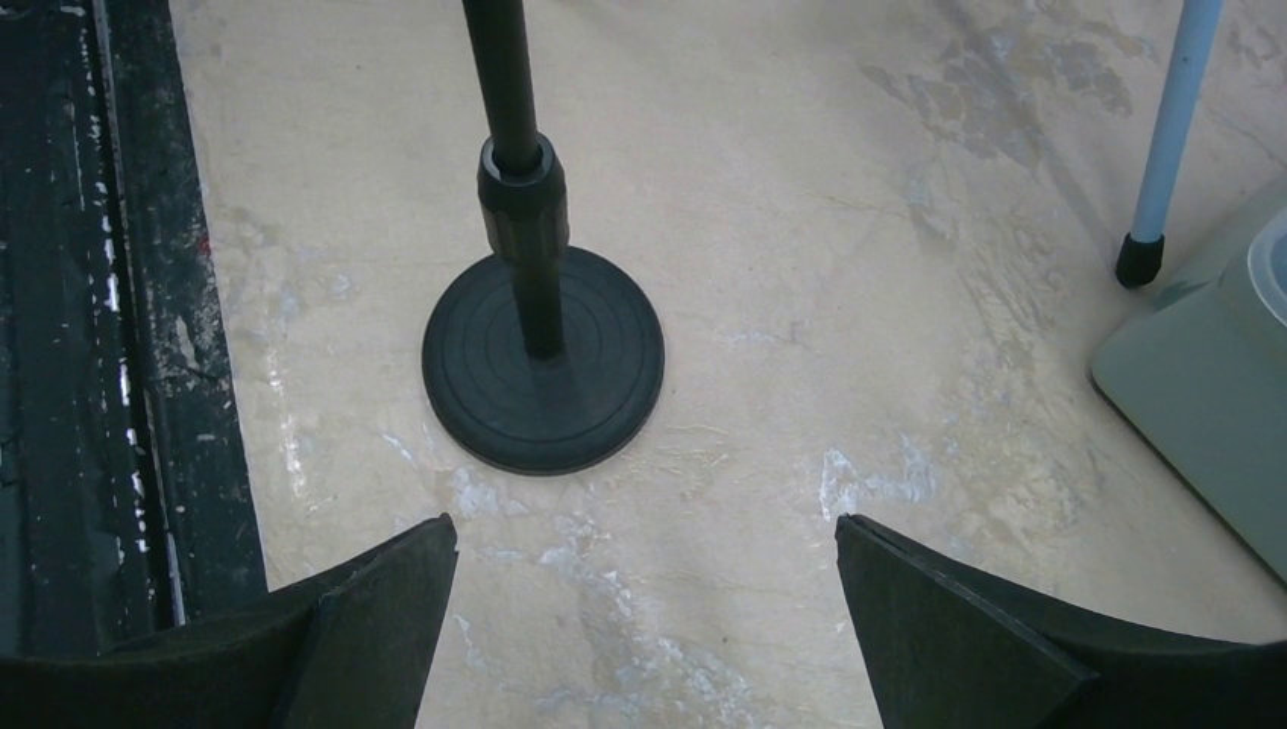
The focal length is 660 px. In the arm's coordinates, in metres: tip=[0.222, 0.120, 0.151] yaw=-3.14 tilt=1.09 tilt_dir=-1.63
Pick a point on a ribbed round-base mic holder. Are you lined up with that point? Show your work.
Ribbed round-base mic holder: at (542, 356)
Where the gripper would land if it went straight down: (609, 573)
Gap right in the image ~ -0.032 m
Gap up in the image ~ 0.090 m
Image right, in the arm's axes = (cos(yaw), sin(yaw)) = (cos(-3.14), sin(-3.14)) = (-1.000, -0.002)
Image up, in the arm's axes = (-sin(yaw), cos(yaw)) = (0.002, -1.000)
Move = gap right * image right + gap up * image up = -0.032 * (-1.000, -0.002) + 0.090 * (0.002, -1.000) = (0.032, -0.090) m
Goal = tip + move = (0.222, 0.120) + (0.032, -0.090) = (0.254, 0.030) m
Distance to move = sqrt(0.032**2 + (-0.090)**2) = 0.096 m
Lined up (within 0.02 m)? 0.096 >= 0.02, so no
